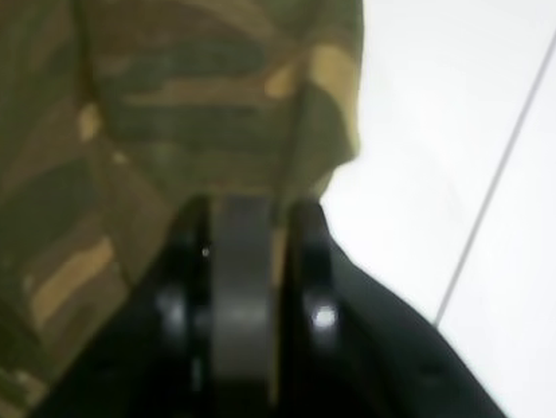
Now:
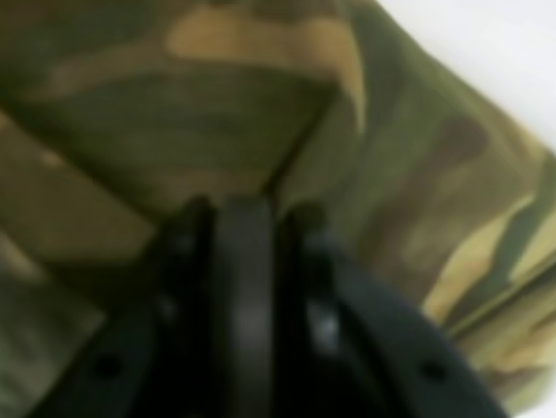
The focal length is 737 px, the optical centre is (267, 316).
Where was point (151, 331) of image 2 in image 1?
on the gripper
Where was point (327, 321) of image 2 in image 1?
on the gripper
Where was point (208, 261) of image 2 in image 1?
on the gripper
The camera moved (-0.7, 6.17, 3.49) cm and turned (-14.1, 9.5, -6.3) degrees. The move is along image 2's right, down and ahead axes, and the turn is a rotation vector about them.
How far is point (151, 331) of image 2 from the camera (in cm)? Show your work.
Match in image 1: it moves with the camera, so can't triangulate
Estimated depth ~ 8.9 cm
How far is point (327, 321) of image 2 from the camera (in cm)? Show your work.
Match in image 1: it moves with the camera, so can't triangulate
Estimated depth ~ 9.2 cm
